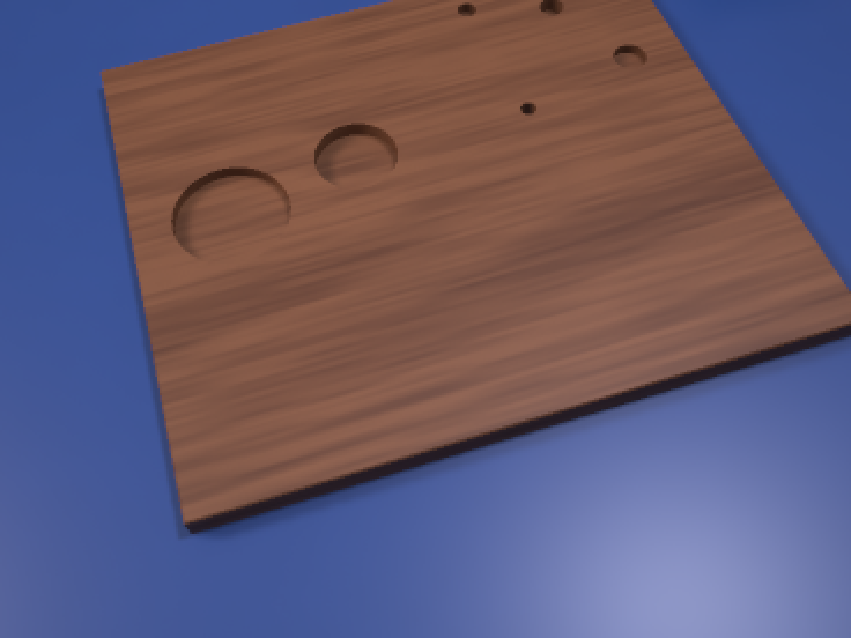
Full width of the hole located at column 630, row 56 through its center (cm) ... 1.2
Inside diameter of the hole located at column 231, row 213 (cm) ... 3.9
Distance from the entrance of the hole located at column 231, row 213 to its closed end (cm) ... 0.4
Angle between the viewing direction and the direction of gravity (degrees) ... 30
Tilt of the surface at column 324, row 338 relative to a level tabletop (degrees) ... 0
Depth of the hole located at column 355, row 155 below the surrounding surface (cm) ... 0.5
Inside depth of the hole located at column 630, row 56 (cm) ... 0.4
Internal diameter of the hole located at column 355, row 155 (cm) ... 2.9
